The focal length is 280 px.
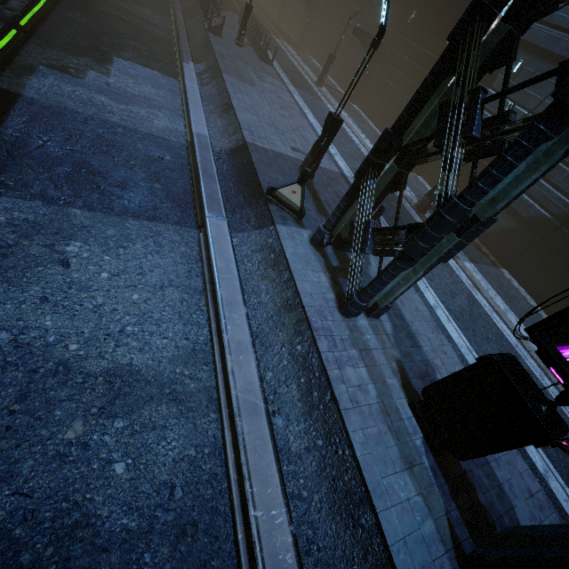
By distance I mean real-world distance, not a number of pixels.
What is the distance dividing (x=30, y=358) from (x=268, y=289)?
5.04 meters

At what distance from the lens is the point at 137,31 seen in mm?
17297

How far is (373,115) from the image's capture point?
1022 inches

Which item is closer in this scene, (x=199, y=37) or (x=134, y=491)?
(x=134, y=491)

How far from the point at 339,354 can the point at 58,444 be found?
5.31m

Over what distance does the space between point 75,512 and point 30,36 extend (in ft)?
55.4

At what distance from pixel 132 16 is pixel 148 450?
1014 inches

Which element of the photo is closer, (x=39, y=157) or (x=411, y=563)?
(x=411, y=563)

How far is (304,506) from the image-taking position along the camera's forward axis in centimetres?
514

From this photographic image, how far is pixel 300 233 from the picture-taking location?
9.08m

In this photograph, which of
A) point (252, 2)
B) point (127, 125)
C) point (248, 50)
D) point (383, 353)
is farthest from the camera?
point (252, 2)

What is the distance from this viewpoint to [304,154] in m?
13.6

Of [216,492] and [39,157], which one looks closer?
[216,492]

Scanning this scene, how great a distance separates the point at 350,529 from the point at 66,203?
373 inches

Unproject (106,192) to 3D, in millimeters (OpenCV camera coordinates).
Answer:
(-5052, -2608, 8062)

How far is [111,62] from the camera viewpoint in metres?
13.2

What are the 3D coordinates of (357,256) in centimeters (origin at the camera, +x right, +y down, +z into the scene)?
(184, -70, 715)

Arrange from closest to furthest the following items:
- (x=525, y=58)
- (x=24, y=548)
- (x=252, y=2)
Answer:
(x=24, y=548), (x=525, y=58), (x=252, y=2)

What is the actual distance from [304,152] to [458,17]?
17.4 metres

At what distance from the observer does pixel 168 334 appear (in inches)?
246

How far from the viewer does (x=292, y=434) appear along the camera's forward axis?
19.1ft

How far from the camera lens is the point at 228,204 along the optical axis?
998 centimetres

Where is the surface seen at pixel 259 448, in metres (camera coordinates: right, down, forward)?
(-0.44, 2.84, 4.92)
